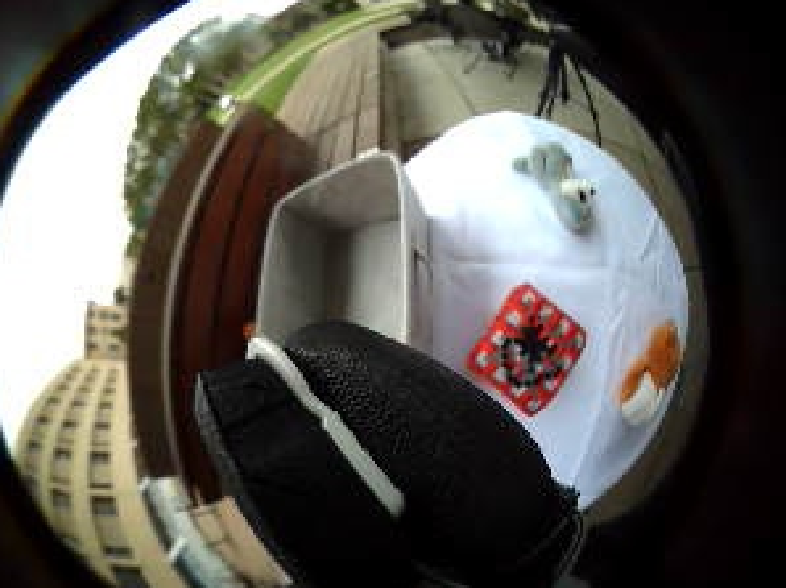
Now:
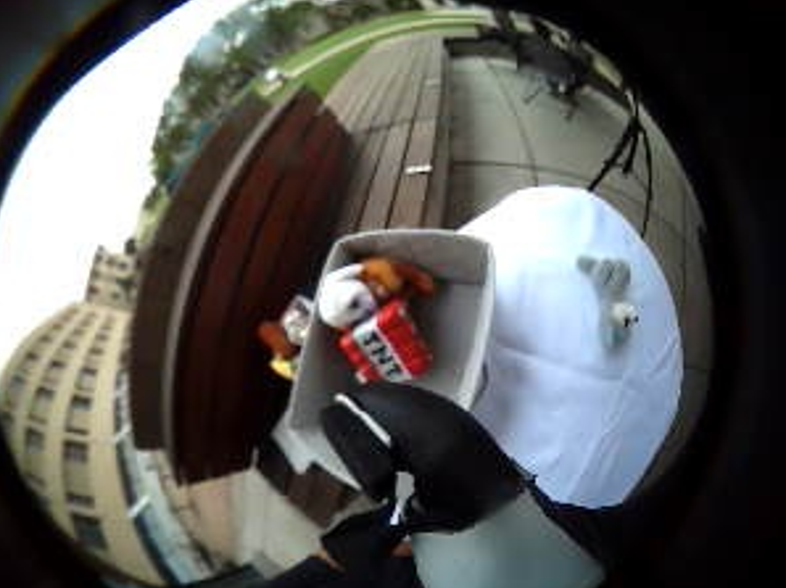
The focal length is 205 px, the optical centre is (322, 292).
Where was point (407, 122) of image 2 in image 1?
[353, 116]
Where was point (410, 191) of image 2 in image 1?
hidden
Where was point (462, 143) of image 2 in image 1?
[412, 124]
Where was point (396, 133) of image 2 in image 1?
[345, 128]
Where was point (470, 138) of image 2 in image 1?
[419, 117]
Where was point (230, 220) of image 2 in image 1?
[201, 236]
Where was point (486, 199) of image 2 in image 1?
hidden
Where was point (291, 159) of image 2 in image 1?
[250, 172]
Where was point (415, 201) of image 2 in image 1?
hidden
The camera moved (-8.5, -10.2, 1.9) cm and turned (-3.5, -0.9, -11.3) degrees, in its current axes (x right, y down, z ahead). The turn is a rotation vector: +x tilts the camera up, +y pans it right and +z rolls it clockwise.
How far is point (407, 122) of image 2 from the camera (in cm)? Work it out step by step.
In image 1: (353, 116)
Lens distortion: too large to triangulate
Estimated depth ≈ 100.1 cm
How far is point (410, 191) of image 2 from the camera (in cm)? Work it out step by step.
In image 1: hidden, so can't triangulate
Estimated depth ≈ 86.7 cm
